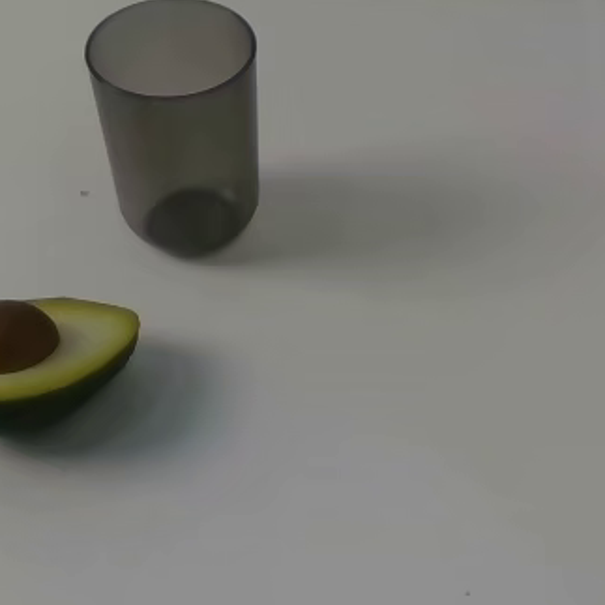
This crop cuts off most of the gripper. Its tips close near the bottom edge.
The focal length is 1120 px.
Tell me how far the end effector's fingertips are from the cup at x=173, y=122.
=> about 34.3 centimetres
